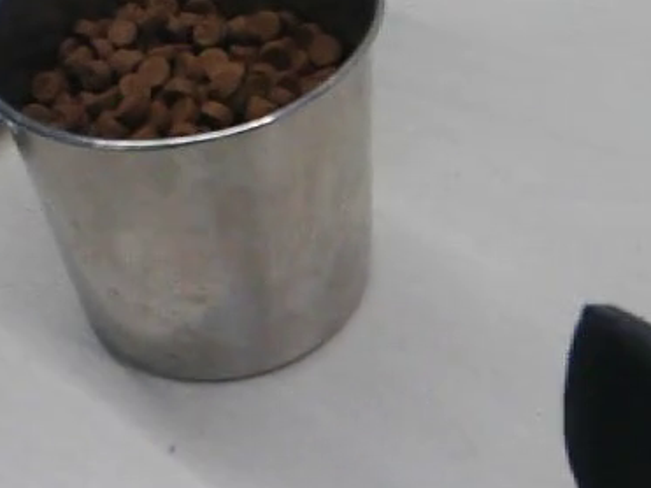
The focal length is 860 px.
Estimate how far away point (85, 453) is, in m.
0.188
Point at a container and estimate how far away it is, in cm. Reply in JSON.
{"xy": [214, 250], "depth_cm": 16.4}
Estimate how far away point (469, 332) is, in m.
0.201
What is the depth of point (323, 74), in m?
0.190
